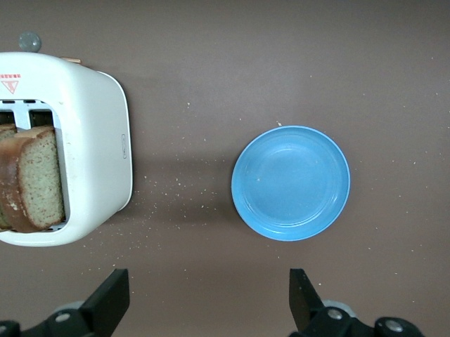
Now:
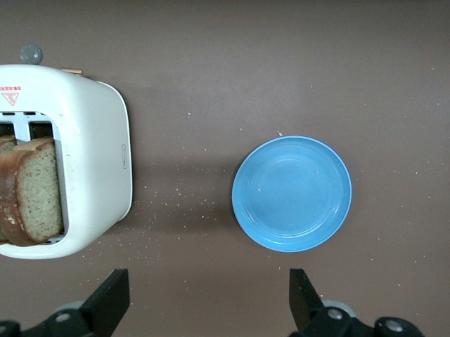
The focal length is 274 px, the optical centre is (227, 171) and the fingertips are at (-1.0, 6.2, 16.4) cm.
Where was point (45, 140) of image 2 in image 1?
[45, 128]
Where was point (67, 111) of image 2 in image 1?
[67, 99]
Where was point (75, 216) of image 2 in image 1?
[76, 204]
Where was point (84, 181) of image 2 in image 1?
[84, 170]
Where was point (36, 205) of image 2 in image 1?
[38, 192]
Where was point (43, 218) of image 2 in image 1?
[44, 205]
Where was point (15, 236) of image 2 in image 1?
[18, 223]
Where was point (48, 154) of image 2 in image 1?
[48, 141]
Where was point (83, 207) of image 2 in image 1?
[84, 196]
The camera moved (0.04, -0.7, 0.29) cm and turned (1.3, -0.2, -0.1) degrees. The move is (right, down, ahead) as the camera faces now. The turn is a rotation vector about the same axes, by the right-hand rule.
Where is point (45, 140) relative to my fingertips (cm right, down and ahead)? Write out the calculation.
In image 1: (45, 128)
Lens distortion: small
Without the rotation = (45, 128) rotated by (-1.3, 0.2, 0.1) degrees = (47, 134)
Disparity in y = 134 - 140 = -6 px, too small to triangulate
Estimated depth ≈ 28.6 cm
Right of the camera ≈ -19.3 cm
Down from the camera ≈ -3.3 cm
Offset = (right, down, depth) - fingertips = (-19.3, -3.3, 28.6) - (-1.0, 6.2, 16.4) = (-18.3, -9.5, 12.2) cm
If I closed now, would that point be between the fingertips? no
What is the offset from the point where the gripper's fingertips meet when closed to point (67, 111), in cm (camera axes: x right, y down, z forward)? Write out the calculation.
In image 1: (67, 99)
Lens distortion: small
Without the rotation = (67, 99) rotated by (-1.3, 0.2, 0.1) degrees = (69, 105)
Disparity in y = 105 - 111 = -6 px, too small to triangulate
Estimated depth ≈ 29.0 cm
Right of the camera ≈ -17.1 cm
Down from the camera ≈ -6.5 cm
Offset = (right, down, depth) - fingertips = (-17.1, -6.5, 29.0) - (-1.0, 6.2, 16.4) = (-16.1, -12.7, 12.6) cm
If I closed now, would that point be between the fingertips? no
